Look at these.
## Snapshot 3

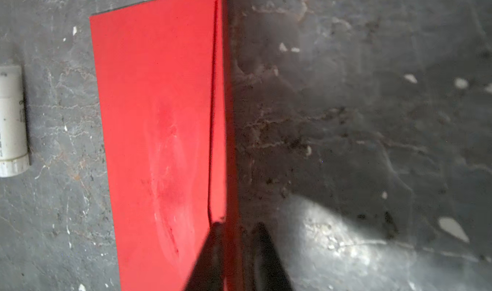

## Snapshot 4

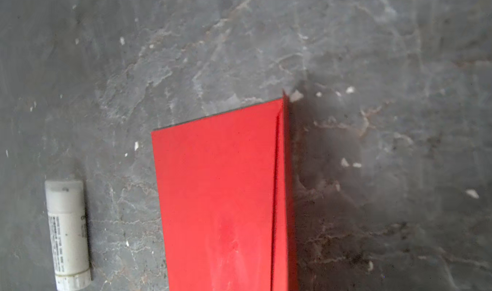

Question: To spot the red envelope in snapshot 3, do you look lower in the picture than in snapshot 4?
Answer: No

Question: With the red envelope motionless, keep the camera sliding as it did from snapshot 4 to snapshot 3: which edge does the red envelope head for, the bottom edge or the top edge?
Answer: The top edge

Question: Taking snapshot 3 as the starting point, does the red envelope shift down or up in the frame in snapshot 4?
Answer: Down

